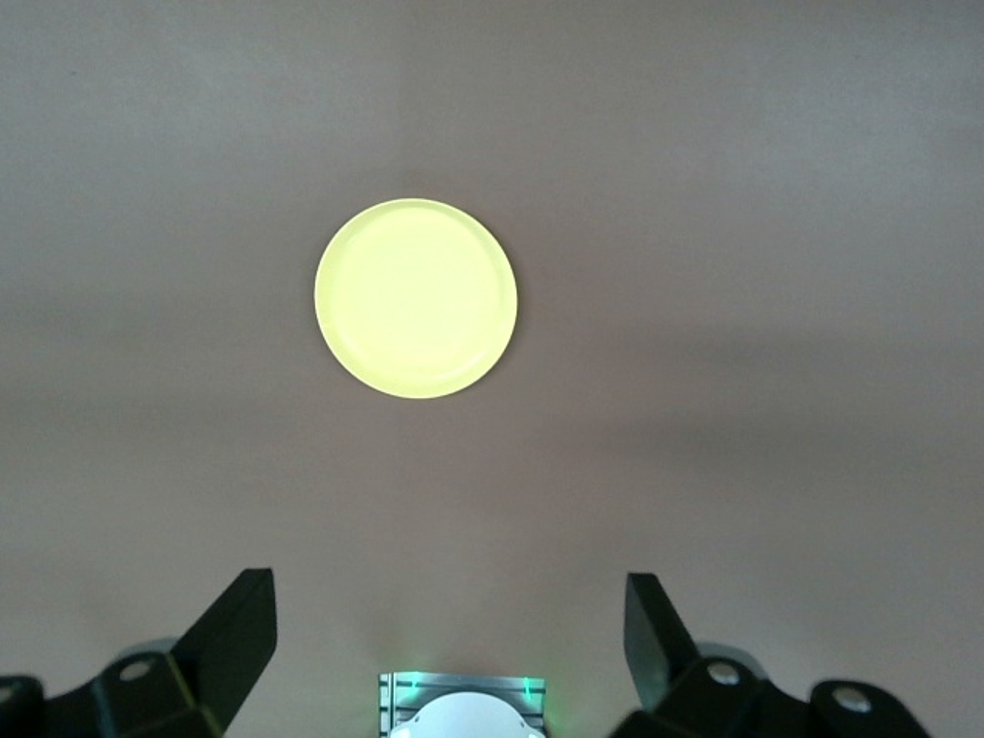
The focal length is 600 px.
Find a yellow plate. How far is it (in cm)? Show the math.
Pixel: (415, 283)
Edges: (315, 298), (515, 298)
Span in pixels = 515 - 315 = 200 px
Real span ≈ 18.3 cm
Depth = focal length · real span / span in pixels = 600 · 18.3 / 200 = 54.9 cm
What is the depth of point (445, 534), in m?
0.63
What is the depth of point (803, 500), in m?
0.62
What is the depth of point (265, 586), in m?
0.14
